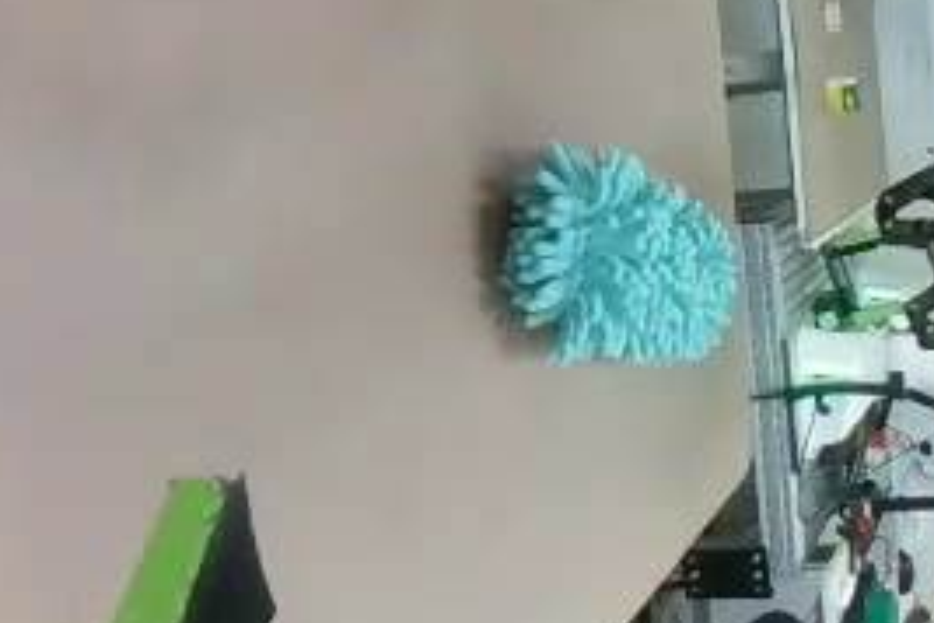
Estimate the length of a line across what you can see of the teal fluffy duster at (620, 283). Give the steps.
Physical size ≈ 10.8 cm
Endpoints: (620, 152), (620, 358)
Apparent size = 358 - 152 = 206 px
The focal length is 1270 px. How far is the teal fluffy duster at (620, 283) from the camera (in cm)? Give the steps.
Distance = focal length · physical size / apparent size = 1270 · 10.8 / 206 = 66.6 cm
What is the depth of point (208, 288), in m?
0.402
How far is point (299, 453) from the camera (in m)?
0.443
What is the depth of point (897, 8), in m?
3.308
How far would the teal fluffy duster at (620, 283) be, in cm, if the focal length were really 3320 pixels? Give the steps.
Distance = focal length · physical size / apparent size = 3320 · 10.8 / 206 = 174.1 cm
